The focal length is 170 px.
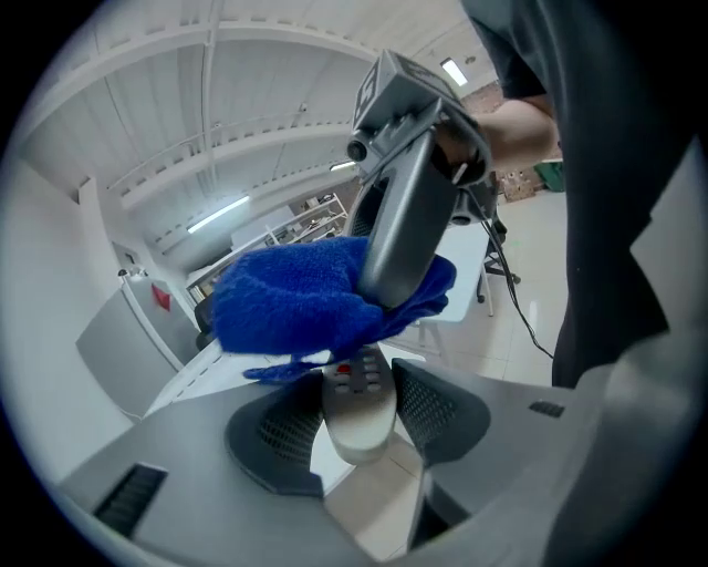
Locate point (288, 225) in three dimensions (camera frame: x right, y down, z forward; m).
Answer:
(-1.523, -1.221, 3.476)

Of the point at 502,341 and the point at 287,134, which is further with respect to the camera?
the point at 287,134

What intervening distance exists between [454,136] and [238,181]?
3.597 m

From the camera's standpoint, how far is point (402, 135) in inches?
3.55

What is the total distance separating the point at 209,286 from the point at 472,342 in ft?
12.462

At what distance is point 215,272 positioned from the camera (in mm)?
2798

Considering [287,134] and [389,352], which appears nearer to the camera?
[389,352]

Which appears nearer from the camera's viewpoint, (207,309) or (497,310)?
(207,309)

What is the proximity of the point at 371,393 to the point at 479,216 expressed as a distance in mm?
160

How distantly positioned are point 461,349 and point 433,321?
3.006ft

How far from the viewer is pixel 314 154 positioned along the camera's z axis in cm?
319.4

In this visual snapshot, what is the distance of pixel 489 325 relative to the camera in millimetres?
1080

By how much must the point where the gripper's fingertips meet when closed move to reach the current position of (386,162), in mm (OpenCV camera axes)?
(15, -143, 0)

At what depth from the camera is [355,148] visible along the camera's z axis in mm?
120

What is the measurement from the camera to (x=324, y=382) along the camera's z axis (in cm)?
9.6

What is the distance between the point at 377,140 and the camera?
10.4 cm

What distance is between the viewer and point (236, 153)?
1.571 meters

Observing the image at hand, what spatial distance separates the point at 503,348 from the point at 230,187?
4228mm

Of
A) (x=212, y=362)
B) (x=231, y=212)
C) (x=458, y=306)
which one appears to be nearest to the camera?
(x=212, y=362)

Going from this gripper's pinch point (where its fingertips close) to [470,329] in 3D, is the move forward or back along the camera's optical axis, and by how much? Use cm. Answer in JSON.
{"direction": "forward", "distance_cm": 104.4}

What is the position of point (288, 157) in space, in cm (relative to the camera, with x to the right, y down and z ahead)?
(-134.4, -241.2, 272.3)

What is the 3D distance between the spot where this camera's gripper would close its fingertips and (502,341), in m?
1.355

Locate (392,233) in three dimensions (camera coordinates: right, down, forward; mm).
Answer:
(15, -20, 69)

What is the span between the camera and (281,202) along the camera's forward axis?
3628mm

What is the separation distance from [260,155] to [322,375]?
3.338 m

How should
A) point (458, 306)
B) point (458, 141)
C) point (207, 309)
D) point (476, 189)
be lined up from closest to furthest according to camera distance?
point (458, 141), point (476, 189), point (458, 306), point (207, 309)

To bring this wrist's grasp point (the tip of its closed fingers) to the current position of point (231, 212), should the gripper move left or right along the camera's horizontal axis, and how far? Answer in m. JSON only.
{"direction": "left", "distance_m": 2.638}
